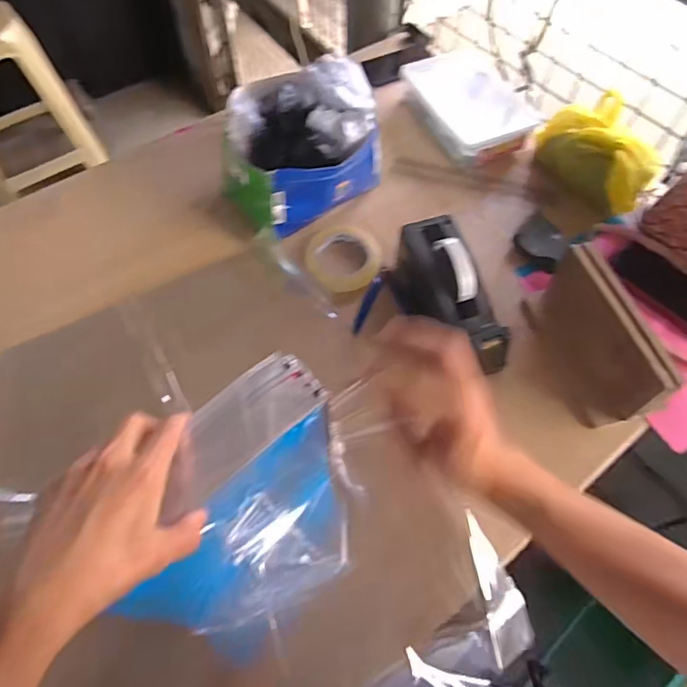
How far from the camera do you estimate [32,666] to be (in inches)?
10.52

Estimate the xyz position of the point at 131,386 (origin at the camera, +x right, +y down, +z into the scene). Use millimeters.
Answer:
(-279, 49, 690)

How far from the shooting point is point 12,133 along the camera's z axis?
7.600 feet

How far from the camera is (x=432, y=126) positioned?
894 mm

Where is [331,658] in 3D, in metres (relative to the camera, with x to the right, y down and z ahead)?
(-0.017, 0.395, 0.740)

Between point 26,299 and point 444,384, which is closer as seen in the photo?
point 444,384

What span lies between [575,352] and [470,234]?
238mm

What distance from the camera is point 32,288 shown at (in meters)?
0.888

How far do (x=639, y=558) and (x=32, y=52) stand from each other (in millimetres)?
2226

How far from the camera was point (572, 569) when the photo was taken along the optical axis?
41.4cm

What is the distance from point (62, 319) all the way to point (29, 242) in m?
0.144

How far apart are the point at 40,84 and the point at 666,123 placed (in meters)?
2.012

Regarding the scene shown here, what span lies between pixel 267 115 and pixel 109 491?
25.93 inches

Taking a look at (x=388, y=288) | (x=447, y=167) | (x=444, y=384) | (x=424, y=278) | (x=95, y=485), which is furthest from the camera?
(x=447, y=167)

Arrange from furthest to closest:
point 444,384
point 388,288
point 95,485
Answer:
point 388,288
point 444,384
point 95,485

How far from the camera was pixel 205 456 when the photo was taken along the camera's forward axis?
403 millimetres

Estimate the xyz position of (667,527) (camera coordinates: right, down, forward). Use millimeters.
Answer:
(740, 402, 1283)

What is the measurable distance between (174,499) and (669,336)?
2.291ft

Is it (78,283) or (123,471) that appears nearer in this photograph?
(123,471)

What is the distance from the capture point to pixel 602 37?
2.569 feet

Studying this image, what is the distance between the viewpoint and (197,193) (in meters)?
0.851

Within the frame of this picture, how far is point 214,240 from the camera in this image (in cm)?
88.8

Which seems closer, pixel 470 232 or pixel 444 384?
pixel 444 384
